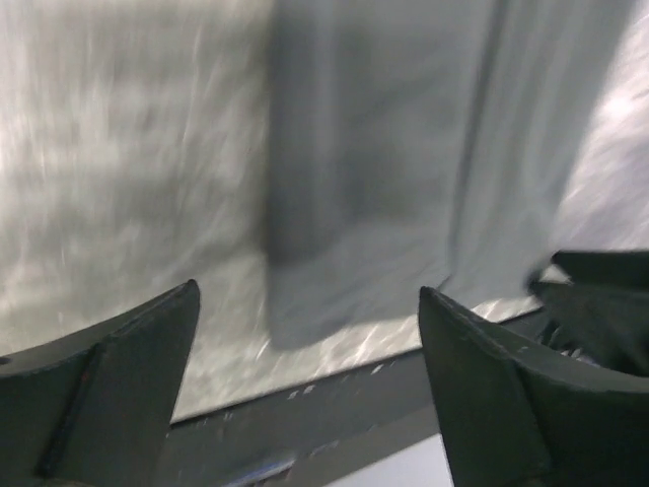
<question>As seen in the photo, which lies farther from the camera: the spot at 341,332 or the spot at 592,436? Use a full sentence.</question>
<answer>Of the spot at 341,332 and the spot at 592,436, the one sitting further away is the spot at 341,332.</answer>
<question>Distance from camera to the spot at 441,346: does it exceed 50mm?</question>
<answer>Yes</answer>
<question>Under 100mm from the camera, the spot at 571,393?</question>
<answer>Yes</answer>
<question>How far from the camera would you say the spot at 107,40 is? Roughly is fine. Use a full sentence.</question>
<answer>The camera sees the spot at 107,40 at a depth of 122mm.</answer>
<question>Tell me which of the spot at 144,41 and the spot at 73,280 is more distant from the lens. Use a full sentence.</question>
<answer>Of the spot at 144,41 and the spot at 73,280, the more remote from the camera is the spot at 73,280.</answer>
